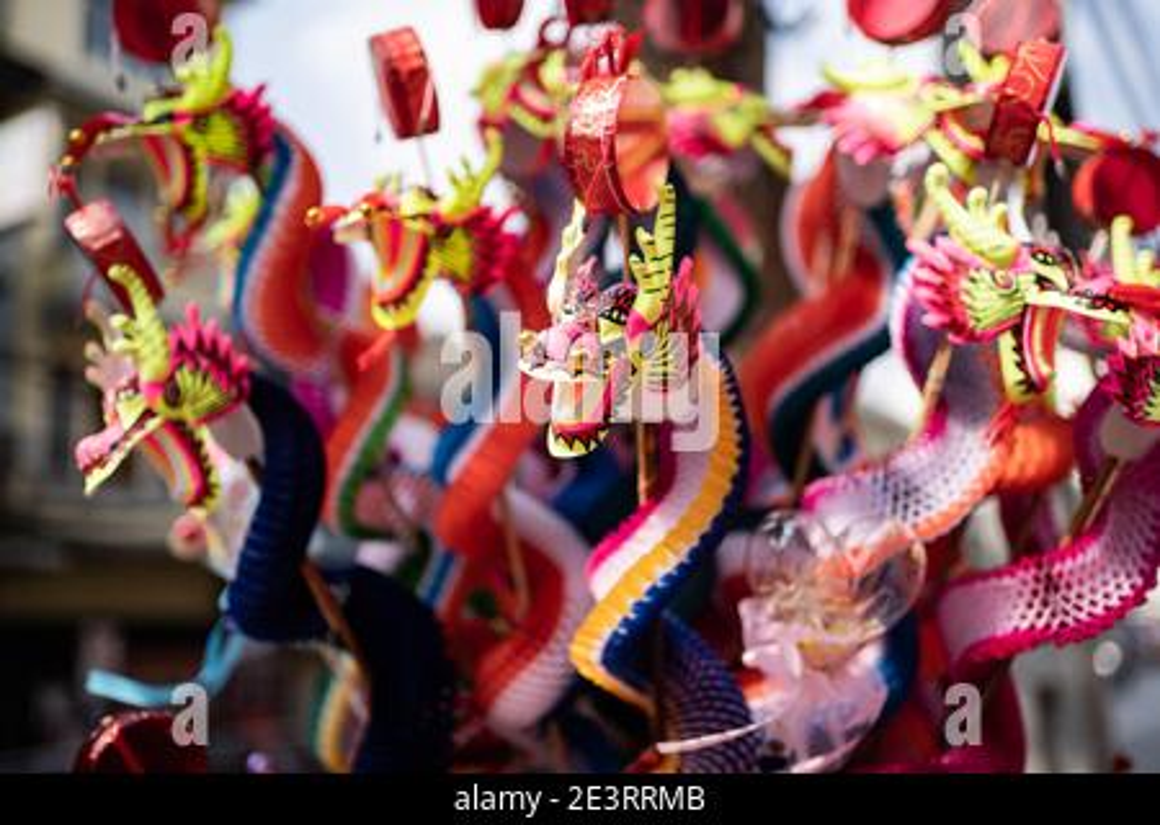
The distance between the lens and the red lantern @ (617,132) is 71.2 centimetres.
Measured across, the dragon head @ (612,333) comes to 5.0 centimetres.
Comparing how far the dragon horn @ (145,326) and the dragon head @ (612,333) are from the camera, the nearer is the dragon head.
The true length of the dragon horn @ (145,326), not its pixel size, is 4.6 centimetres.
